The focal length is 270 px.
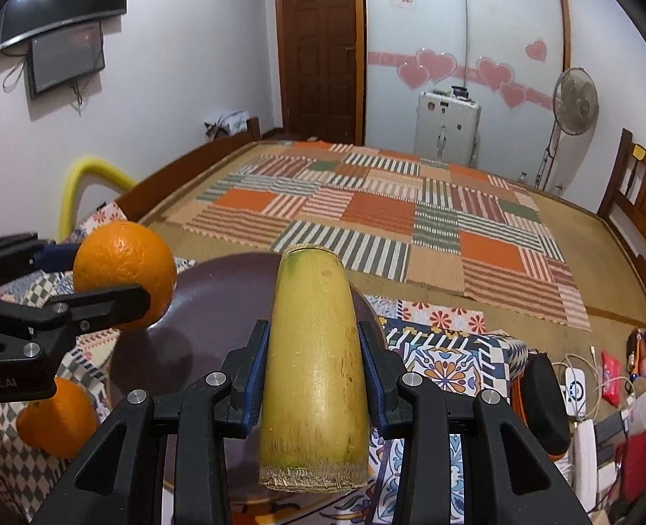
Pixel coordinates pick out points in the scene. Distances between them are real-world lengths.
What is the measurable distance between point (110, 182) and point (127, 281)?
1.394 m

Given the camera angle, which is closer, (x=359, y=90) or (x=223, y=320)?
(x=223, y=320)

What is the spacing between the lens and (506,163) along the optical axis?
4.990 feet

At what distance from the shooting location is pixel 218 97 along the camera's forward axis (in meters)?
1.630

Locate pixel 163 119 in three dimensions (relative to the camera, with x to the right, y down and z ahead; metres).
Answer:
(-0.941, -0.866, 1.231)

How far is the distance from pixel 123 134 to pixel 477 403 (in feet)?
5.253

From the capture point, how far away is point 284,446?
0.064 m

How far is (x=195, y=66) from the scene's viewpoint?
129.6 centimetres

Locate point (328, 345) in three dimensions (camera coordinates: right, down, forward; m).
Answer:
(0.002, 0.028, 0.089)

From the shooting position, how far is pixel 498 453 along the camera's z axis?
0.043m

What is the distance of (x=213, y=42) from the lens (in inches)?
52.80

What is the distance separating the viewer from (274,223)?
651 millimetres

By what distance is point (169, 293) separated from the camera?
12.8 centimetres

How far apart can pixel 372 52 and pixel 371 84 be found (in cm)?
25.1

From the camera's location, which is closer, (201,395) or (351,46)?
(201,395)

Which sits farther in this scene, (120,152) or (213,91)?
(213,91)

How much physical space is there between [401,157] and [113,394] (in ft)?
3.759

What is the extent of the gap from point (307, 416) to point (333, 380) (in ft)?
0.048

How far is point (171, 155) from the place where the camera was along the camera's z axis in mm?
1392

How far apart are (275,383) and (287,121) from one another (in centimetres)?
287.5

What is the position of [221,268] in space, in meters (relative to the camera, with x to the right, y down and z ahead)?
(-0.087, 0.005, 0.217)

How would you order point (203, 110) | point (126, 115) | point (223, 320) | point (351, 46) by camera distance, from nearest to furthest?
point (223, 320) < point (126, 115) < point (203, 110) < point (351, 46)

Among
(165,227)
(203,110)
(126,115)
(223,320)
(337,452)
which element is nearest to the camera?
(337,452)
